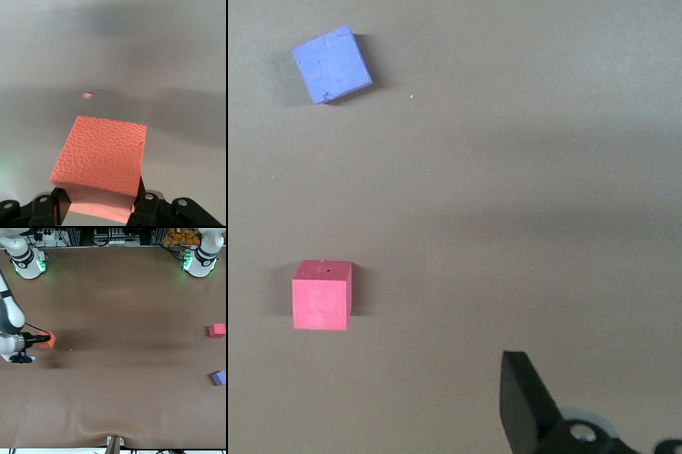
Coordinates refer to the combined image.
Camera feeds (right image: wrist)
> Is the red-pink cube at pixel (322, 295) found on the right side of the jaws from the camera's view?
Nope.
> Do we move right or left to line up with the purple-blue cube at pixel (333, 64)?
Left.
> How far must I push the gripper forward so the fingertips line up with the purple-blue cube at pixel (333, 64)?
32.6 cm.
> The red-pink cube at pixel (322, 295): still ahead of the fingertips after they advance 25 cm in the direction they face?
Yep.
